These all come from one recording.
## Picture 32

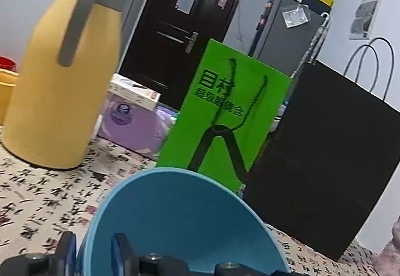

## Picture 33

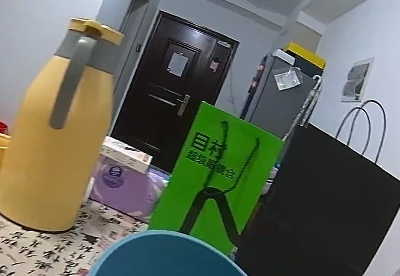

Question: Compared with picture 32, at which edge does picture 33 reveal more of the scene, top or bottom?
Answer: top

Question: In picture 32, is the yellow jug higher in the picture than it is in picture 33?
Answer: yes

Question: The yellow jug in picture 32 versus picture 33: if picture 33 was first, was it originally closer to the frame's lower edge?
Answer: yes

